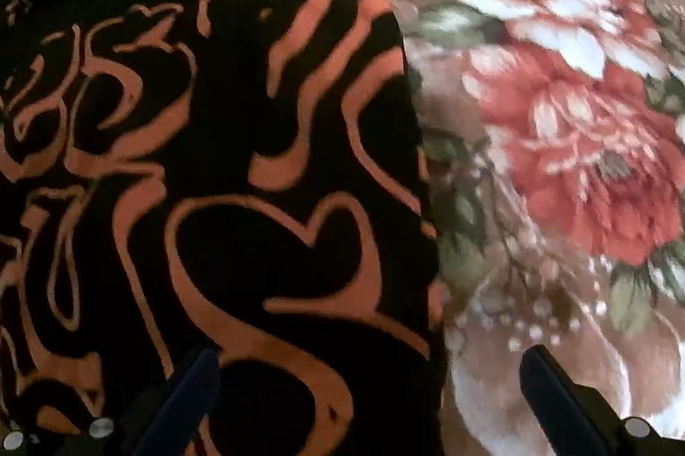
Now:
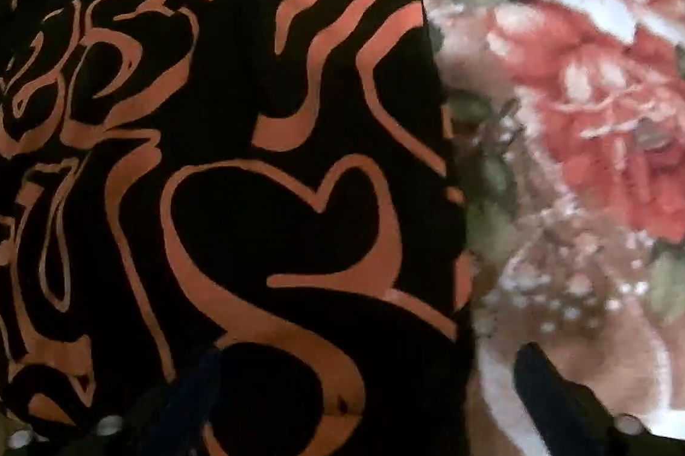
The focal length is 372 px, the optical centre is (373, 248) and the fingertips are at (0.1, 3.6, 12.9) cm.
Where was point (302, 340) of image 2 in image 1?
[296, 358]
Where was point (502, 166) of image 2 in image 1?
[472, 201]
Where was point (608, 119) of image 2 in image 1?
[573, 154]
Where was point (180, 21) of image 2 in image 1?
[179, 58]
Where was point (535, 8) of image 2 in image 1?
[509, 48]
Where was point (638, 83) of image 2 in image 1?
[605, 117]
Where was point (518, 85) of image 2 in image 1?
[490, 125]
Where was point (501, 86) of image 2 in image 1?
[474, 126]
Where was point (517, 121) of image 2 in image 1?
[487, 159]
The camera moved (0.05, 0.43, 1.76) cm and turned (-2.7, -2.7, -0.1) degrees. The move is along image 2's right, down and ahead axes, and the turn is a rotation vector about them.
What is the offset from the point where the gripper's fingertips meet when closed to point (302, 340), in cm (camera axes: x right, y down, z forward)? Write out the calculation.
Match in image 1: (296, 358)
Lens distortion: too large to triangulate
Depth by eye ≈ 11.1 cm
Right of the camera = (x - centre x) × depth / focal length = (302 - 373) × 11.1 / 372 = -2.1 cm
Down from the camera = (y - centre y) × depth / focal length = (340 - 248) × 11.1 / 372 = 2.7 cm
Offset = (right, down, depth) - fingertips = (-2.1, 2.7, 11.1) - (0.1, 3.6, 12.9) = (-2.2, -0.9, -1.8) cm
If I closed now, would that point be between the fingertips? maybe
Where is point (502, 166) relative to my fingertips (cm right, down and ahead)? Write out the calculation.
Match in image 1: (472, 201)
Lens distortion: too large to triangulate
Depth by eye ≈ 13.5 cm
Right of the camera ≈ 5.0 cm
Down from the camera ≈ -3.2 cm
Offset = (right, down, depth) - fingertips = (5.0, -3.2, 13.5) - (0.1, 3.6, 12.9) = (4.9, -6.8, 0.6) cm
If I closed now, would that point be between the fingertips? no
